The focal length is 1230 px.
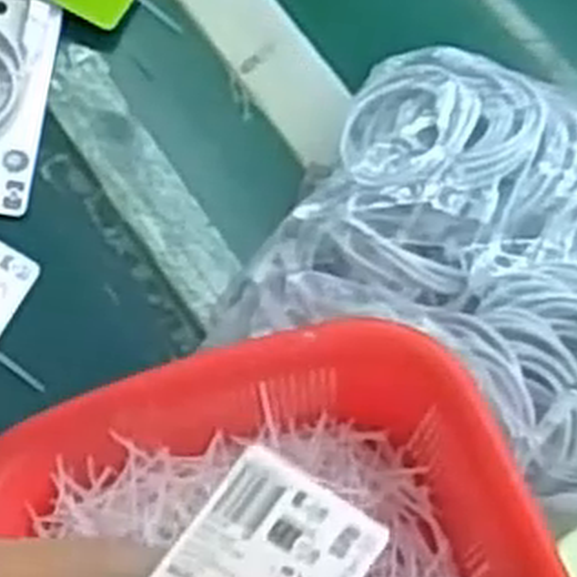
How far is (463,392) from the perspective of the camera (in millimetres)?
545

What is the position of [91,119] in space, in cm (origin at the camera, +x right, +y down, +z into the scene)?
(-11.4, -9.8, 71.5)

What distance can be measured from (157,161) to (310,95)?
3.88 inches

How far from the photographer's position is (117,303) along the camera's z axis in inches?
26.13

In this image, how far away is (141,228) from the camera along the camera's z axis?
688mm

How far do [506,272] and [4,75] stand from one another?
30.8 cm

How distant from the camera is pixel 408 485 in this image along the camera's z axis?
60.3 cm

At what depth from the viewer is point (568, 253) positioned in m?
0.609

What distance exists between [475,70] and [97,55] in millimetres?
221

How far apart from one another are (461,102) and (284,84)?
0.432 ft

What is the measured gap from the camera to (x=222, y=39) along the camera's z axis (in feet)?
2.436

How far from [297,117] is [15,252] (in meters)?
0.183

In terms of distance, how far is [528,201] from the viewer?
2.079 ft

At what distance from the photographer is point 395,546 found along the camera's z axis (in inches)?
23.15

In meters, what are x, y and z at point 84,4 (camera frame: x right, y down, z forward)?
(-0.121, -0.167, 0.730)

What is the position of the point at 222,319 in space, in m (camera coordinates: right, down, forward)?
(-0.035, 0.017, 0.663)

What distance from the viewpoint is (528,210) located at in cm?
63.3

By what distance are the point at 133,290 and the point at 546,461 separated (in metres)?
0.239
